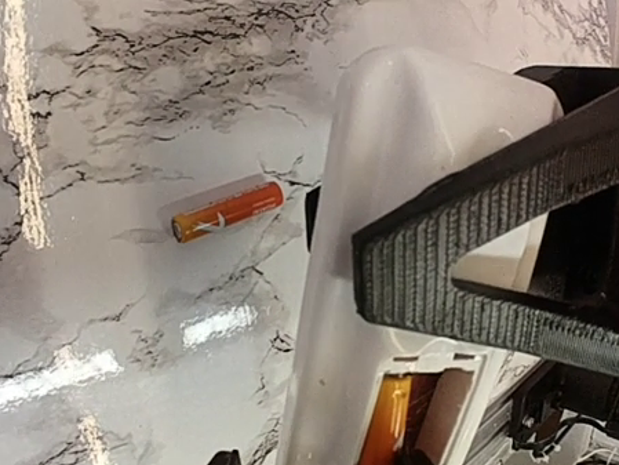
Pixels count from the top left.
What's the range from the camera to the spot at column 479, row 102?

7.4 cm

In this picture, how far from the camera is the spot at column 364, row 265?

7.1 cm

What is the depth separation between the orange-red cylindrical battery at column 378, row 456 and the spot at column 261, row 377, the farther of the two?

10.3 cm

